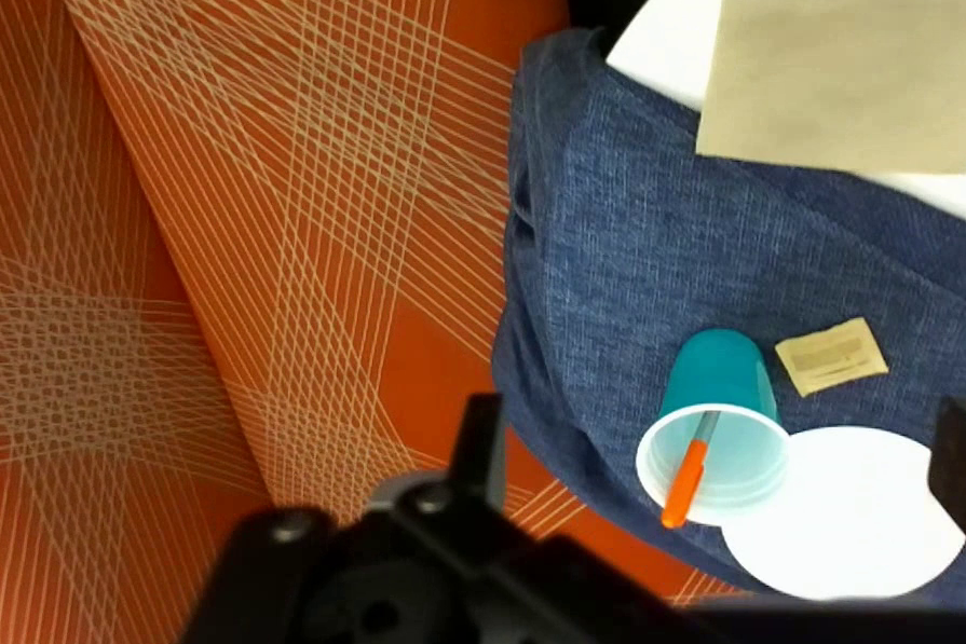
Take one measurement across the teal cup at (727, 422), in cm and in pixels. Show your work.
Real span ≈ 12.7 cm
Edge pixels: (687, 517), (759, 350)
Apparent span = √((759 − 687)² + (517 − 350)²) = 182 px
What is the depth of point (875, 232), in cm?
50.8
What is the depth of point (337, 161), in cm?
82.5
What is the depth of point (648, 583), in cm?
109.1
